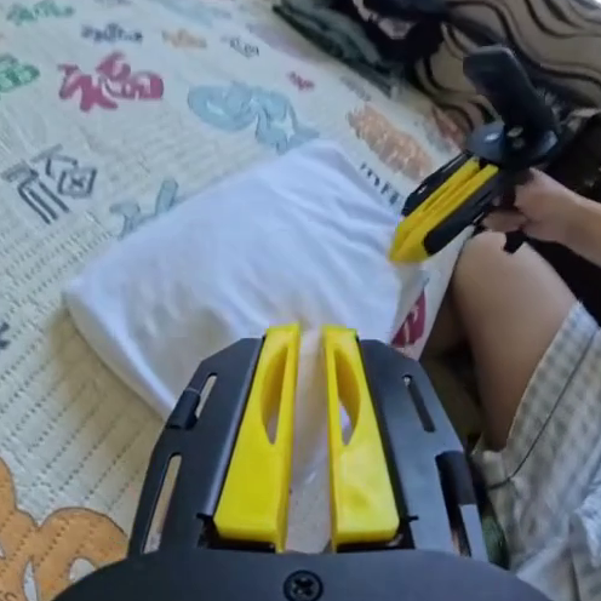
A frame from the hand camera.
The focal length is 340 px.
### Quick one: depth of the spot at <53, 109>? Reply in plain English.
31.2 centimetres or so.

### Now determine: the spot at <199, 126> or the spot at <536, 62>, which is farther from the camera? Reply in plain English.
The more distant is the spot at <536, 62>.

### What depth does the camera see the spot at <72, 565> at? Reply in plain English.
The depth is 15.4 centimetres.

